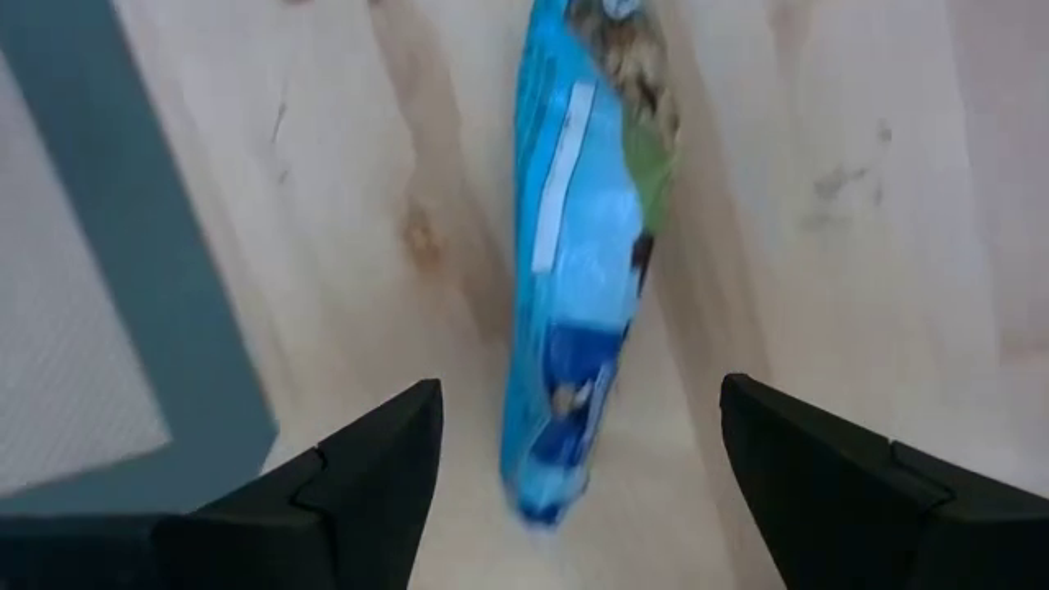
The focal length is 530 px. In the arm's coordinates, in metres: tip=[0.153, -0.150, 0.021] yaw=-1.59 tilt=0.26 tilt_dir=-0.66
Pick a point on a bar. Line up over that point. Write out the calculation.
Bar: at (584, 281)
Going straight down, the gripper lands at: (577, 392)
Gap right in the picture ≈ 0.003 m
Gap up in the picture ≈ 0.023 m
Picture right, in the arm's axes = (cos(yaw), sin(yaw)) = (cos(-1.59), sin(-1.59)) = (-0.019, -1.000)
Picture up, in the arm's axes = (-sin(yaw), cos(yaw)) = (1.000, -0.019)
Move = gap right * picture right + gap up * picture up = 0.003 * (-0.019, -1.000) + 0.023 * (1.000, -0.019) = (0.023, -0.003) m
Target = tip + move = (0.153, -0.150) + (0.023, -0.003) = (0.176, -0.153) m
Distance to move = sqrt(0.023^2 + (-0.003)^2) = 0.023 m
Lined up before the move (within 0.02 m)? 0.023 >= 0.02, so no
